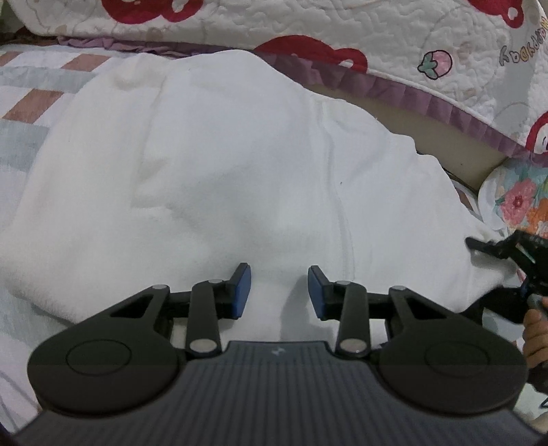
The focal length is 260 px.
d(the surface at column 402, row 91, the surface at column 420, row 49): 3.7 in.
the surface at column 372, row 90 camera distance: 16.0 in.
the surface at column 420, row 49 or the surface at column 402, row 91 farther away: The surface at column 402, row 91.
